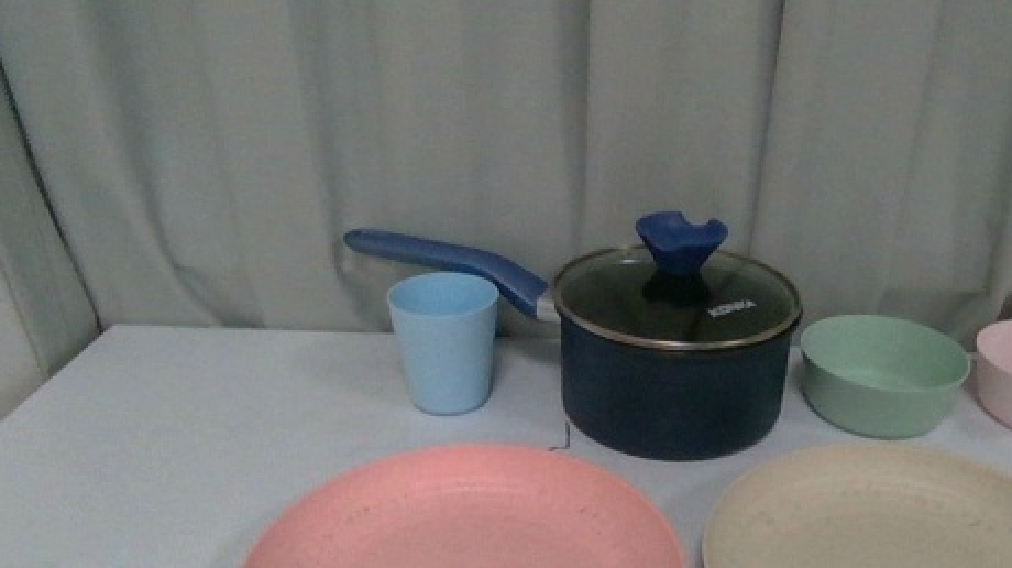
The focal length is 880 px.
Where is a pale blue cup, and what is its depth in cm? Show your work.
Pixel: (441, 311)
Edge pixels: (440, 274), (457, 412)
Apparent size = sqrt((457 - 440)**2 + (412 - 274)**2) = 139 px
Actual size ~ 10.0 cm
Depth = focal length * actual size / apparent size = 880 * 10.0 / 139 = 63.3 cm
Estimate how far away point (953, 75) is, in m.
0.59
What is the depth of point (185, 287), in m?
0.71
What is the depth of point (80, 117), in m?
0.61
